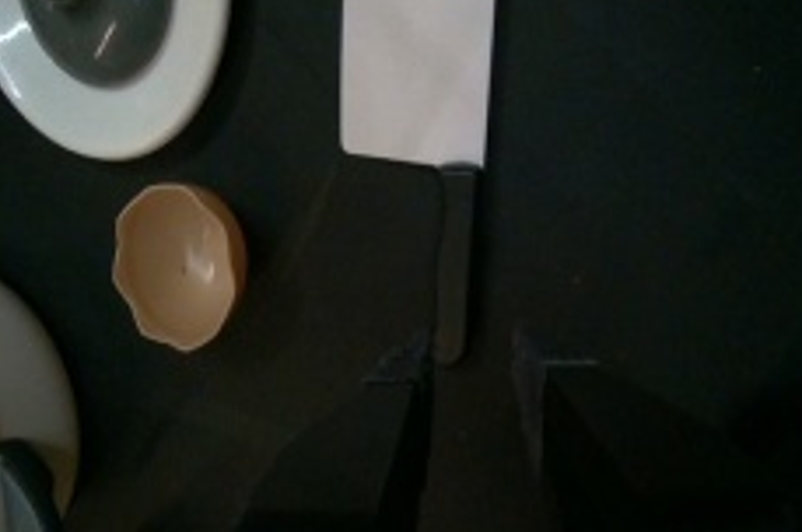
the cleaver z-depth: 7.5 inches.
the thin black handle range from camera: 8.0 inches.
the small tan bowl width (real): 1.8 inches.
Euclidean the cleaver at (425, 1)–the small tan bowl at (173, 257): 4.5 inches.
